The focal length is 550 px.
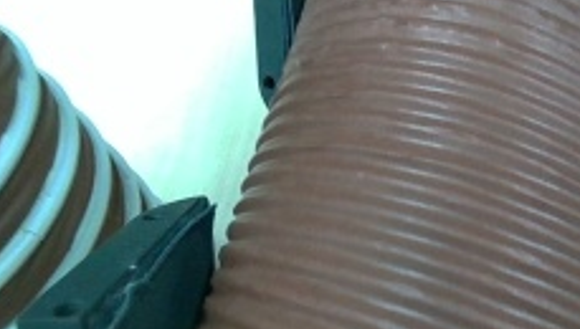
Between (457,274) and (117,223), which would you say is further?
(117,223)

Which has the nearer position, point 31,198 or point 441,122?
point 441,122

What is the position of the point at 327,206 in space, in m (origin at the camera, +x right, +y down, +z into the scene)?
(0.004, 0.005, 0.060)

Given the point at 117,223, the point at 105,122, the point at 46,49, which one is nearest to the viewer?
the point at 117,223

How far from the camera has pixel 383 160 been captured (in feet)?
0.195

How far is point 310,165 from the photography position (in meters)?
0.066

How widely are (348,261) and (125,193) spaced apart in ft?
0.355

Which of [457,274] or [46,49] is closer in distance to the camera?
[457,274]

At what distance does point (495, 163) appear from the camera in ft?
0.183

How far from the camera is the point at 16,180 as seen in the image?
11.7 cm

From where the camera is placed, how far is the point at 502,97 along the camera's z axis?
0.195 feet

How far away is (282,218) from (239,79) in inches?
8.09

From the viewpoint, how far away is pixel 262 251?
0.209 feet

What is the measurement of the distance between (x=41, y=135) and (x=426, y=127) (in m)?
0.095

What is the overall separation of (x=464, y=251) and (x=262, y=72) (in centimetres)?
8.0

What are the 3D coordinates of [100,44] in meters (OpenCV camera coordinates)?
(-0.096, -0.062, 0.309)

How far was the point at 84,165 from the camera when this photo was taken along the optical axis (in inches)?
5.41

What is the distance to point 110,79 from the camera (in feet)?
0.944

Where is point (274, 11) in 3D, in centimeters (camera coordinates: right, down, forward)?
(-0.3, -3.2, 11.8)

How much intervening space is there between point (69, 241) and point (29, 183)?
1.6 centimetres

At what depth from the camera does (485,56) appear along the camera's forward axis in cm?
6.3

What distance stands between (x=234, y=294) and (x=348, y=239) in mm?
16

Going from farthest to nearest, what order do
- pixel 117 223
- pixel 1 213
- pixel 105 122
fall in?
pixel 105 122, pixel 117 223, pixel 1 213
